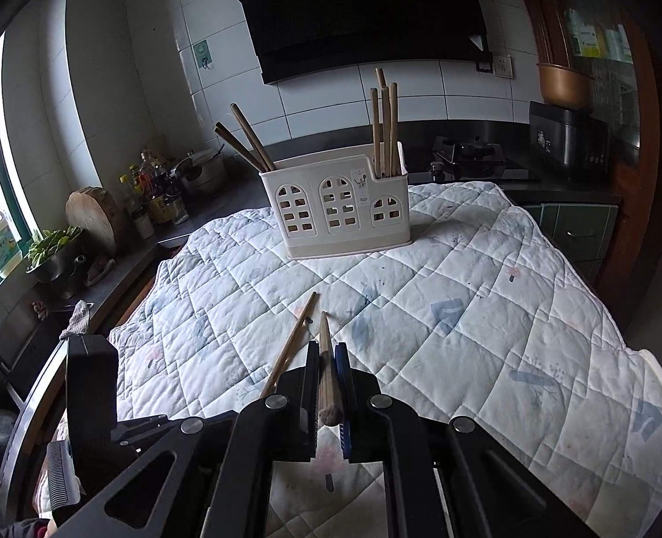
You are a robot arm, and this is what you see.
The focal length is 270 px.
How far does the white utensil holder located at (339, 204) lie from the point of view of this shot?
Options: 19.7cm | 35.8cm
35.8cm
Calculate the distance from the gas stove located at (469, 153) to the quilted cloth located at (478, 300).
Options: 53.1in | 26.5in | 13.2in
26.5in
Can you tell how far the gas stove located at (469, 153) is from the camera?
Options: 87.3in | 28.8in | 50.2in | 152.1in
28.8in
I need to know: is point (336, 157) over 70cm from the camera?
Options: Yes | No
No
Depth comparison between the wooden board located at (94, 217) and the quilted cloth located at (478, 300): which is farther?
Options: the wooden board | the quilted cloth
the wooden board
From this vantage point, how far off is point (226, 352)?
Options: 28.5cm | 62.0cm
28.5cm
